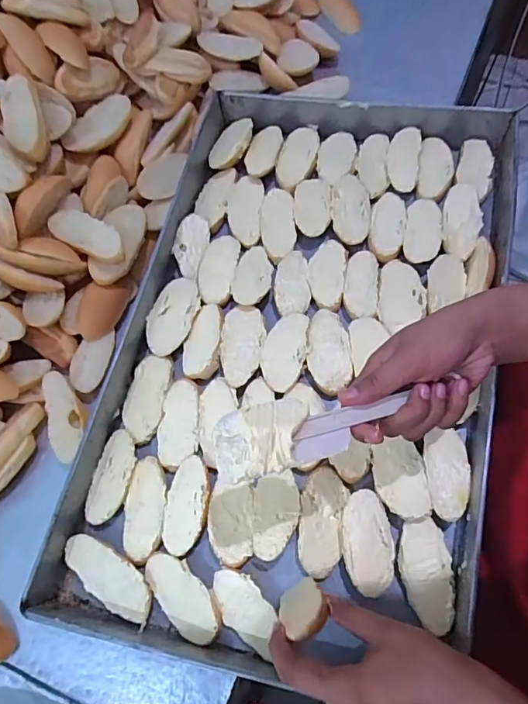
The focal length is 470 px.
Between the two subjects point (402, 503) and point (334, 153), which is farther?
point (334, 153)

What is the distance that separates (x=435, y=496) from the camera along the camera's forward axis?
39.6cm

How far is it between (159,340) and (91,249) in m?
0.117

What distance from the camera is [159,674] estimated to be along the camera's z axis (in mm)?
392

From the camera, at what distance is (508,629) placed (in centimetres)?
37.5

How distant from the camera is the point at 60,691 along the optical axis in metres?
0.394

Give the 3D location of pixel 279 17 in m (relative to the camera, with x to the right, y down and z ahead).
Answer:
(0.026, -0.476, 0.715)

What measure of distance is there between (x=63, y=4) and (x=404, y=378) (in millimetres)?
626

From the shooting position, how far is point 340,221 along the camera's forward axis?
535 millimetres

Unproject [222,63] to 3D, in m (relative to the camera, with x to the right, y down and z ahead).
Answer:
(-0.052, -0.383, 0.667)

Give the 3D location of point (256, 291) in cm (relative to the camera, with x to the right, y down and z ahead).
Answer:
(-0.6, -6.2, 51.3)

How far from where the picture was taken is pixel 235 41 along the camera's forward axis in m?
0.677

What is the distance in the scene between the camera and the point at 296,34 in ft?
2.350

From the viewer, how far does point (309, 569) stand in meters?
0.394

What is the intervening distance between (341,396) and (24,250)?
36.9 cm

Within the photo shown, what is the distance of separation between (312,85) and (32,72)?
342 mm

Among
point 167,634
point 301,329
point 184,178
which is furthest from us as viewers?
point 184,178

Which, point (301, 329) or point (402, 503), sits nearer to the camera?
point (402, 503)

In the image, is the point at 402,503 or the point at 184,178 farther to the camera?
the point at 184,178

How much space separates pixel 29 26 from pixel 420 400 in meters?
0.649

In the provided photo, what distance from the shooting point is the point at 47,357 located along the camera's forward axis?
0.527m

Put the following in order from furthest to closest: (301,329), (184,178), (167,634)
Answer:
1. (184,178)
2. (301,329)
3. (167,634)

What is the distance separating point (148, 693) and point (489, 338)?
1.346ft
